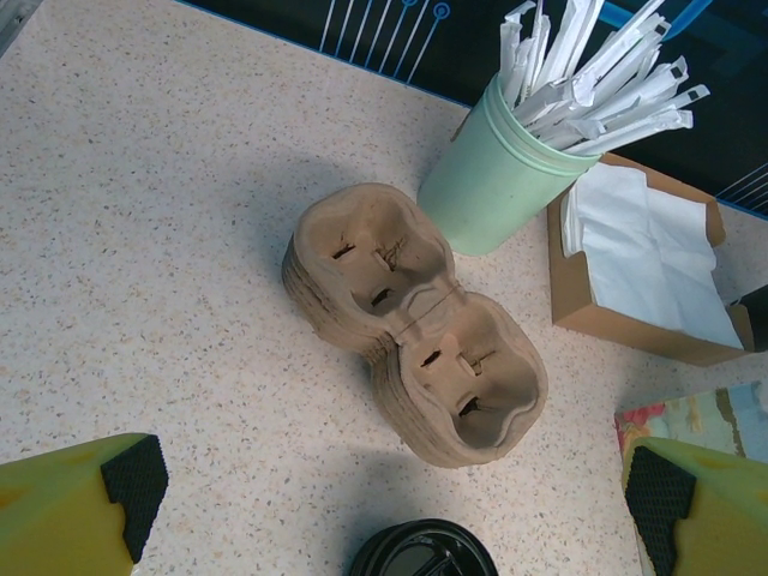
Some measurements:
Q1. Turning the picture 90 degrees clockwise into portrait, which half would hold the napkin box at (x=577, y=312), the top or bottom?
A1. bottom

Q2. To keep the part of the napkin box at (x=577, y=312) in view, which half of the photo should you cover, the left or right?
A2. left

